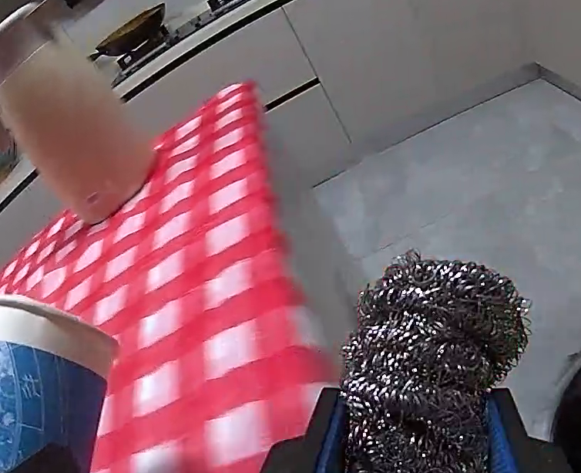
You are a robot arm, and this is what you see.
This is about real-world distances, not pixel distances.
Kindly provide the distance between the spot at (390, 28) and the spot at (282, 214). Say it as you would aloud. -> one hundred fifty-two centimetres
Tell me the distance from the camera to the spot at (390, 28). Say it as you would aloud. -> one hundred sixty-four centimetres
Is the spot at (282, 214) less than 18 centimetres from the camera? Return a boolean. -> false
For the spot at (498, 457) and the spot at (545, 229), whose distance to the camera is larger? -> the spot at (545, 229)
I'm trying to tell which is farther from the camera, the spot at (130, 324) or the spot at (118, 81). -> the spot at (118, 81)
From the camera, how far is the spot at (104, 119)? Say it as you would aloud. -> forty-nine centimetres
